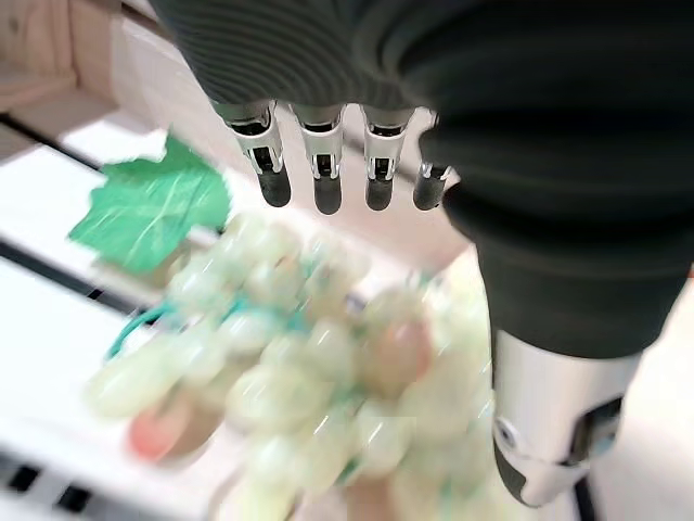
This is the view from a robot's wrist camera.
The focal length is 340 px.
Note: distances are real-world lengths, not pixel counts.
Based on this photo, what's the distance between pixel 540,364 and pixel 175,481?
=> roughly 12.7 cm
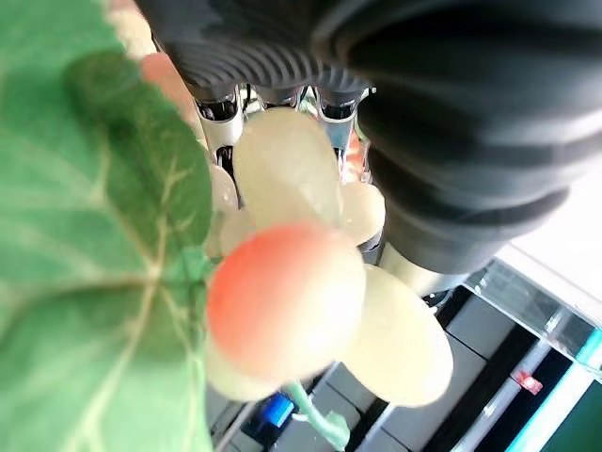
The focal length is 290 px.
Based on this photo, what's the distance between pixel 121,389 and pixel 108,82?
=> roughly 8.2 cm
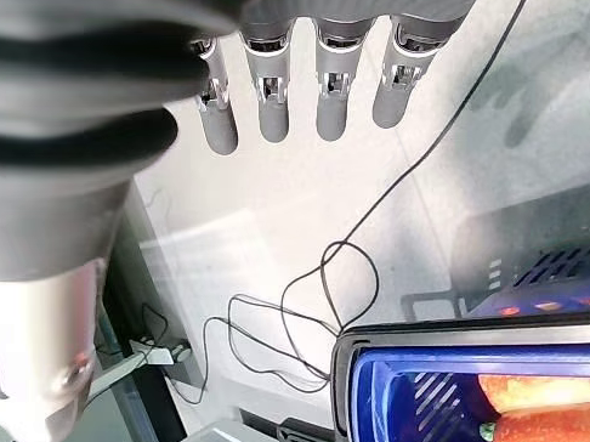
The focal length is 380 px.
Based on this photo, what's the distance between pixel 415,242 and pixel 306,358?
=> roughly 40.4 cm
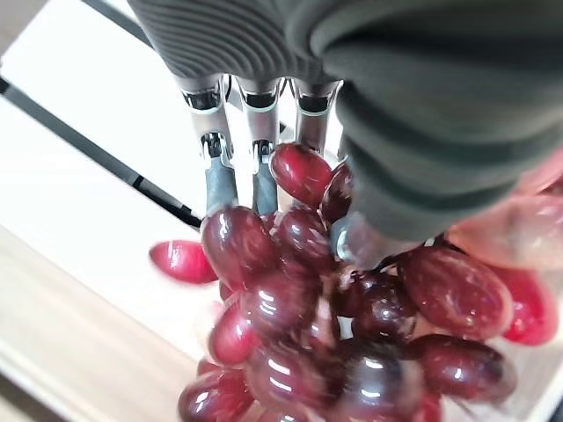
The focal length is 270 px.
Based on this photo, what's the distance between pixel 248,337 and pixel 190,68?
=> roughly 8.7 cm
